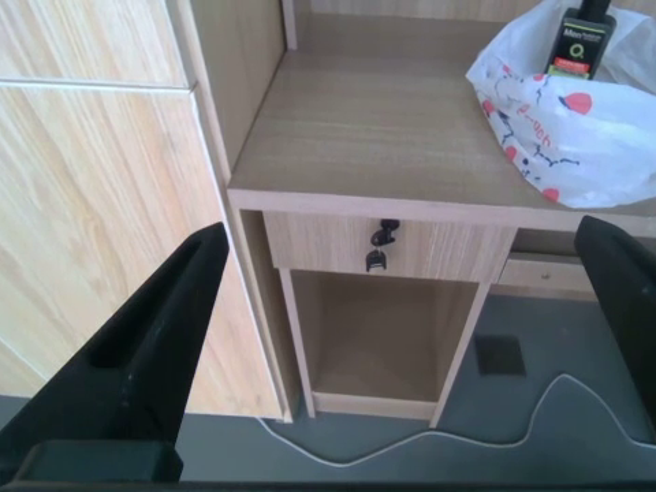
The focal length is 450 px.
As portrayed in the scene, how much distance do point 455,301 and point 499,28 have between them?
1.545 feet

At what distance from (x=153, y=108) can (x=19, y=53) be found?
4.48 inches

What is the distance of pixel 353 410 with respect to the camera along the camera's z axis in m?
1.00

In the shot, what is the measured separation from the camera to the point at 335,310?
3.480ft

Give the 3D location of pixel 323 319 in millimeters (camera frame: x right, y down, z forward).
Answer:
(-10, 171, 1018)

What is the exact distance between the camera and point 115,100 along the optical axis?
16.96 inches

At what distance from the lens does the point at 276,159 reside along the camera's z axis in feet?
1.72

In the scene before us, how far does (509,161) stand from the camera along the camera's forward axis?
0.51 metres

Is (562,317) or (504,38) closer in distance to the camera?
(504,38)

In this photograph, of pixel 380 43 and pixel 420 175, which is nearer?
pixel 420 175

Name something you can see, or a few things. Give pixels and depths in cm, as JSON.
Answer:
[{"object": "drawer key", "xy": [377, 254], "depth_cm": 52.3}, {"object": "bag", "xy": [604, 101], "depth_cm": 41.5}]

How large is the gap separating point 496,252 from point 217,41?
38.2cm

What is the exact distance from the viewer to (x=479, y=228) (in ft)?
1.65

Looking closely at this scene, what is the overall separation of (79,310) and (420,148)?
56.7cm

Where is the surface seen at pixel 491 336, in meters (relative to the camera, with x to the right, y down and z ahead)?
(0.421, 0.238, 1.122)

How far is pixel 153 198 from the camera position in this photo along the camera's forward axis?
20.42 inches

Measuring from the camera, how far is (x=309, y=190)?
486 mm

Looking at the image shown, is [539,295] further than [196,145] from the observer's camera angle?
Yes
